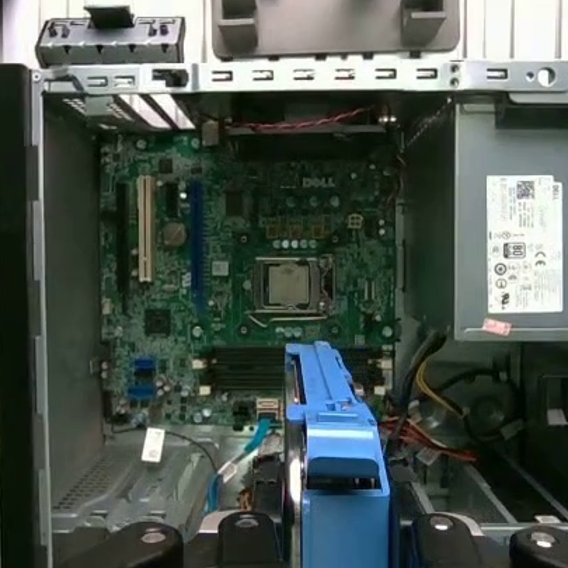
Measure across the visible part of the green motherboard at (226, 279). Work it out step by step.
Real size ~ 24.3 cm
Edges: (103, 278), (394, 281)
Size in pixels = sqrt((394 - 103)**2 + (281 - 278)**2) = 291 px
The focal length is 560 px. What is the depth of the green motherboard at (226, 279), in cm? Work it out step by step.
Distance from the camera = focal length * real size / size in pixels = 560 * 24.3 / 291 = 46.8 cm
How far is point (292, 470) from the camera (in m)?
0.145
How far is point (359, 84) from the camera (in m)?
0.297
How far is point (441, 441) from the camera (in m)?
0.463
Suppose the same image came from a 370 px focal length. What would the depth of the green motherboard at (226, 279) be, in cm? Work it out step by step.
Distance from the camera = focal length * real size / size in pixels = 370 * 24.3 / 291 = 30.9 cm
